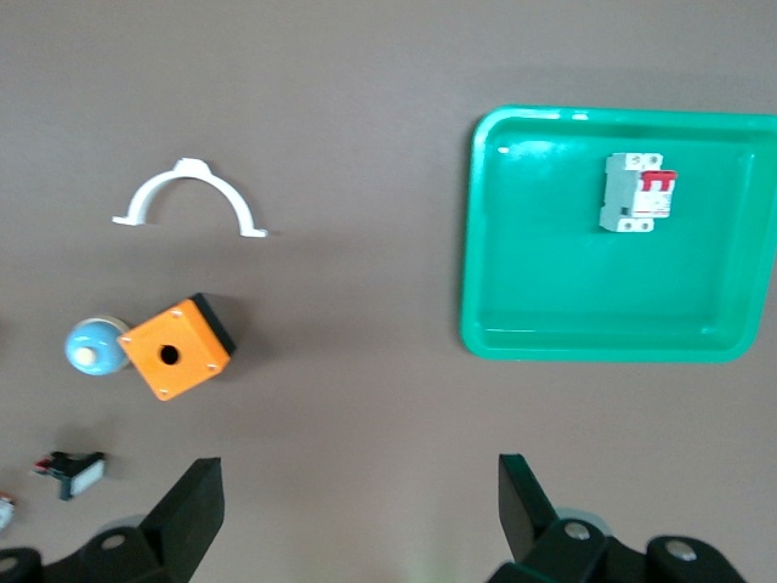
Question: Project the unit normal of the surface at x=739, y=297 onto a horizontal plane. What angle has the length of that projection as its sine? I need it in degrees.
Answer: 63°

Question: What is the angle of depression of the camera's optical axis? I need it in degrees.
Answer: 76°

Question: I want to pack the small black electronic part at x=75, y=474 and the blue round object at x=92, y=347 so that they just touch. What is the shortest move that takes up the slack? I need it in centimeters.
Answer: 11.9 cm

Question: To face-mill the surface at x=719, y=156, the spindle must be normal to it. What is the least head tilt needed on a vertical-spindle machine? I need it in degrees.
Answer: 1°

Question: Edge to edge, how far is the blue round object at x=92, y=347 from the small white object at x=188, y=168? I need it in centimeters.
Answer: 10.4 cm

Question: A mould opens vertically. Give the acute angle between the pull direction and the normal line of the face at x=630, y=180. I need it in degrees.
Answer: 89°

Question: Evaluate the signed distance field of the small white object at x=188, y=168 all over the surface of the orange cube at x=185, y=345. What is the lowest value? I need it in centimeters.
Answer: 7.2 cm

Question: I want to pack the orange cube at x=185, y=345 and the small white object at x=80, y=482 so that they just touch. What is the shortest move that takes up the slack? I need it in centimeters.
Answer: 15.1 cm

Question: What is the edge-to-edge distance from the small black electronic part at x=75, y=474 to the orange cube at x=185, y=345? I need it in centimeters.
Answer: 14.9 cm

